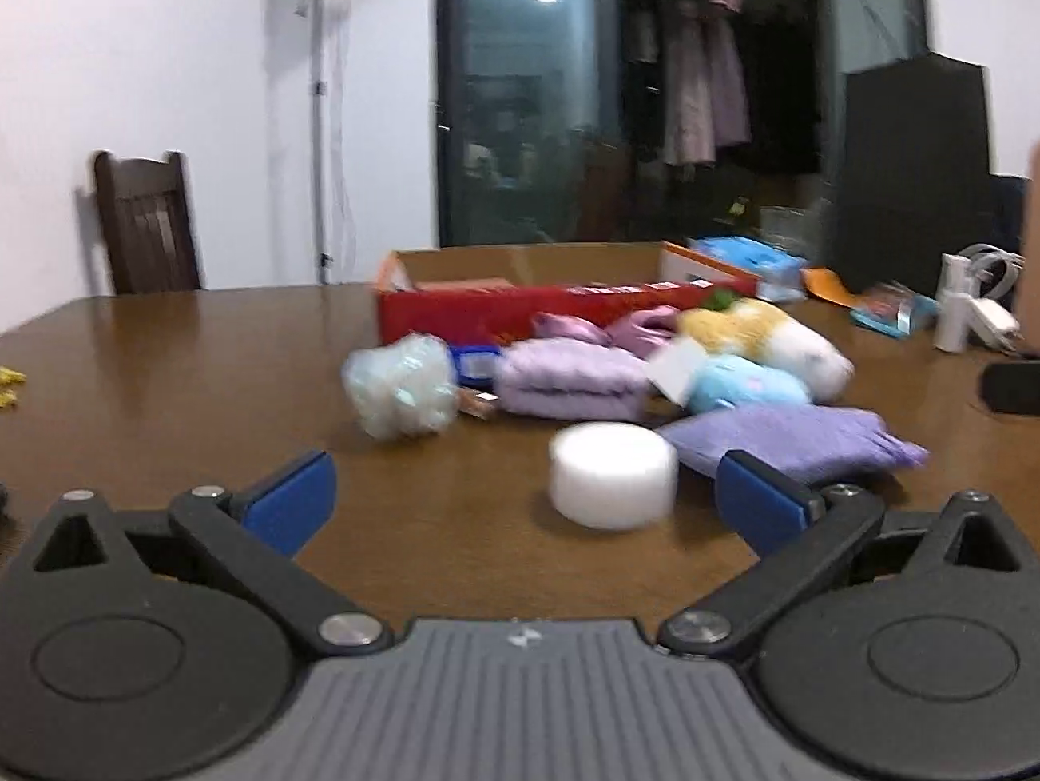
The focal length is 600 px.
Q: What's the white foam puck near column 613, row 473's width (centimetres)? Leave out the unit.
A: 6.2
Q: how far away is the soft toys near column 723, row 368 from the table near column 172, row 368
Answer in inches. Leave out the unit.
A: 18.1
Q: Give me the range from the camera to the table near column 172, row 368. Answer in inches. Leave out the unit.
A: 18.6
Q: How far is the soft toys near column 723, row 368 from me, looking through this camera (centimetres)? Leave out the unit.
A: 36.4
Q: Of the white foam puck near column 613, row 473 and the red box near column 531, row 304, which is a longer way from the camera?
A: red box
